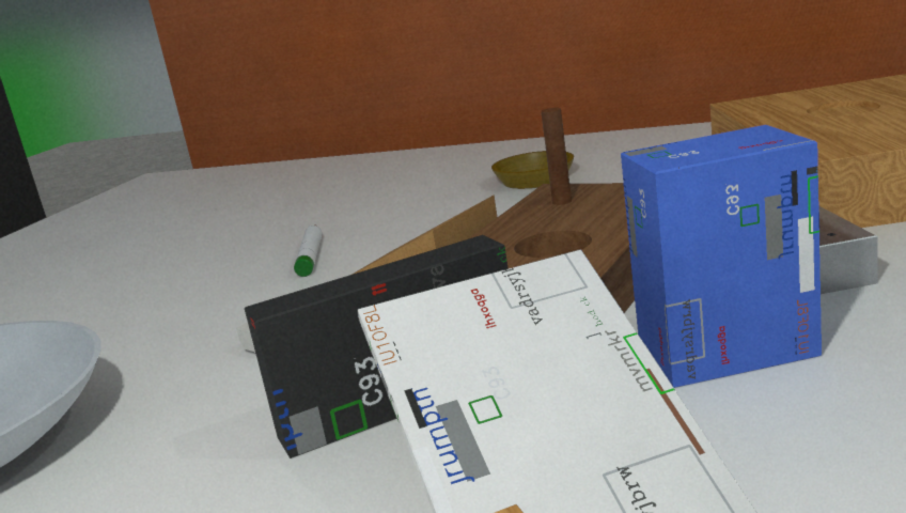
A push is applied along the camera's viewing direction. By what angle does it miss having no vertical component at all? 19 deg.
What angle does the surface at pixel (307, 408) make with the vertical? 0 deg.
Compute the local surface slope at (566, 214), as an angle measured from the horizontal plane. 0 deg.
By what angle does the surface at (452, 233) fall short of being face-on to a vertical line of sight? 90 deg.
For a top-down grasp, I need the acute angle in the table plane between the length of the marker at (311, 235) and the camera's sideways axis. 86 deg.
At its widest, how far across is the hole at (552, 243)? 44 mm.
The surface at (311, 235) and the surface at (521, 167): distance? 219 mm.
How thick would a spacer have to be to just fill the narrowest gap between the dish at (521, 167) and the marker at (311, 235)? 158 mm.
